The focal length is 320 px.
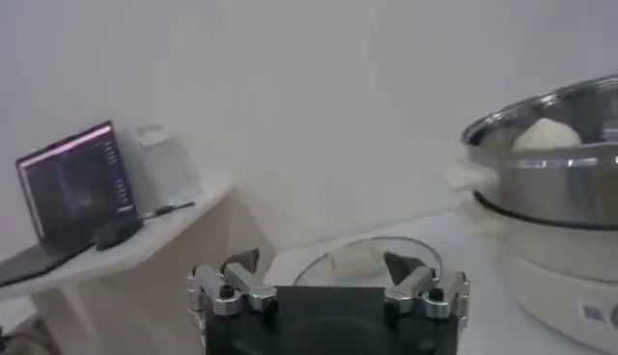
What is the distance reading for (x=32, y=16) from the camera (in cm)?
79.9

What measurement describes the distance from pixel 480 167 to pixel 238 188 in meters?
0.598

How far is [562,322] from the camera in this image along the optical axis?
0.330m

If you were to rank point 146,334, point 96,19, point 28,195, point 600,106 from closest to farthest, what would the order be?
point 600,106
point 96,19
point 28,195
point 146,334

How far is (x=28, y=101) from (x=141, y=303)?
0.668 meters

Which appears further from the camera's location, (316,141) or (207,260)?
(207,260)

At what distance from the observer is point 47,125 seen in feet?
2.875

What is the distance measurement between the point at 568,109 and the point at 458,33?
0.262 metres

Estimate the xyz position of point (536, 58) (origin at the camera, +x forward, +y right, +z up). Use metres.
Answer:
(0.596, 0.433, 0.225)

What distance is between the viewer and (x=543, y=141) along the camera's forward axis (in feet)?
1.314

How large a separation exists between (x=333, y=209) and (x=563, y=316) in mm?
501

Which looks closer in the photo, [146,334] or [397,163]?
[397,163]

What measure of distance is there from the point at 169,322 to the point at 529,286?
101.2 centimetres

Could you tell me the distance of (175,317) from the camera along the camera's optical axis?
0.999 meters

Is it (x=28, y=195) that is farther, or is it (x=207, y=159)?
(x=28, y=195)

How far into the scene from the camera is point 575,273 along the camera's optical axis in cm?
29.9

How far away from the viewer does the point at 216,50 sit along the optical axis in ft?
2.384

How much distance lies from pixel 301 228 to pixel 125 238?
1.295ft

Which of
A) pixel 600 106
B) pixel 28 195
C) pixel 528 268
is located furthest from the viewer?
pixel 28 195

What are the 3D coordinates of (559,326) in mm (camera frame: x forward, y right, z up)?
(335, 267, -158)

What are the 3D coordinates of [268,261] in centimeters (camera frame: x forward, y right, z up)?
(86.2, -10.3, -22.8)

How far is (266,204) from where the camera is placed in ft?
2.675

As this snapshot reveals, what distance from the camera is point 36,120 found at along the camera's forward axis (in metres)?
0.880
